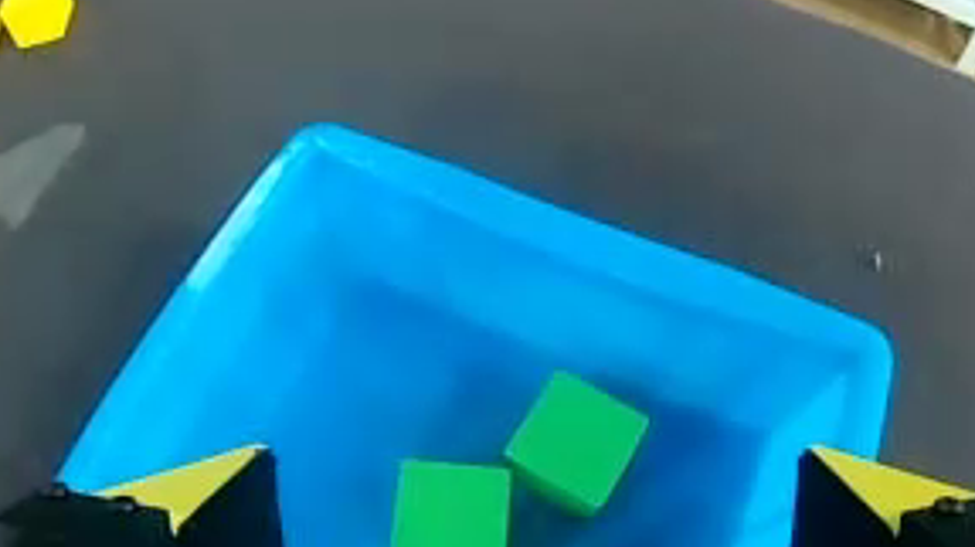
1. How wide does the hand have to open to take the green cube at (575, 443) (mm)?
Roughly 30 millimetres
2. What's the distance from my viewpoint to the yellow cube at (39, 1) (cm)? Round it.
Roughly 30 centimetres
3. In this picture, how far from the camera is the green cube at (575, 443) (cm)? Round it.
Roughly 18 centimetres
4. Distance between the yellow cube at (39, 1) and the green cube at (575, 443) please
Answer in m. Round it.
Roughly 0.35 metres
